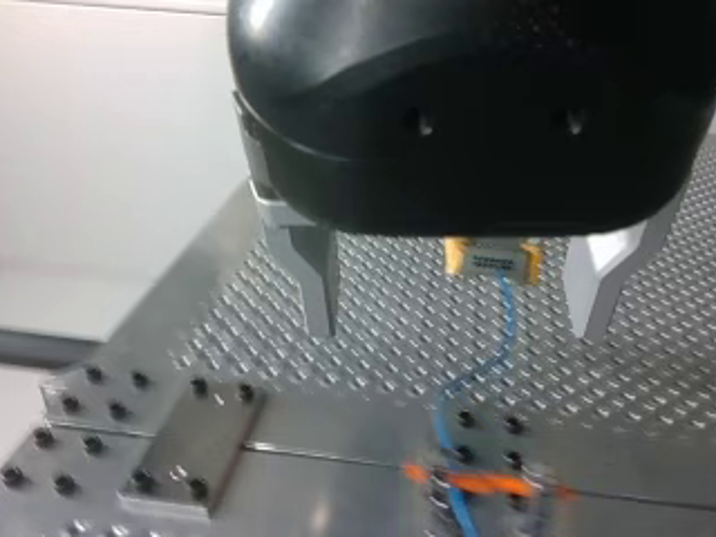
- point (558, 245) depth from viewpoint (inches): 25.1
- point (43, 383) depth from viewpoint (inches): 19.1
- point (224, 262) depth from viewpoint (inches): 23.4
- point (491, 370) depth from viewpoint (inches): 18.5
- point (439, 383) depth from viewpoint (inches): 18.0
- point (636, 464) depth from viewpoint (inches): 15.4
